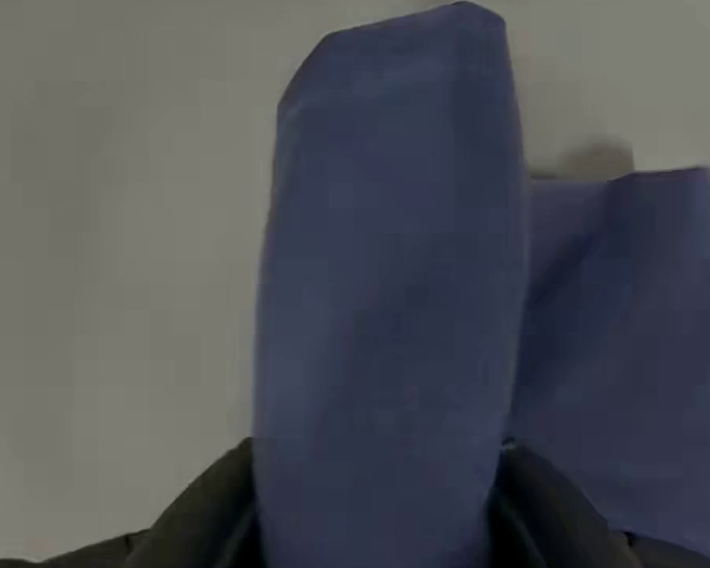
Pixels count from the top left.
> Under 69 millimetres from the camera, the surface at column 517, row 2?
No.
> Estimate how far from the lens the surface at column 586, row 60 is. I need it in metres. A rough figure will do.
That's 0.15 metres.
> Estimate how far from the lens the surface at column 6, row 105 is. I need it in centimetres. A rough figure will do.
Roughly 14 centimetres from the viewpoint.
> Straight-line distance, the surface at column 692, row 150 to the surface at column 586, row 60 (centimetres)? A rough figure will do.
Roughly 6 centimetres in a straight line.
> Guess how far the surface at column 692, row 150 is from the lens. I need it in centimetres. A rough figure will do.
About 15 centimetres.
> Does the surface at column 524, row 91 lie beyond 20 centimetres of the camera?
No.
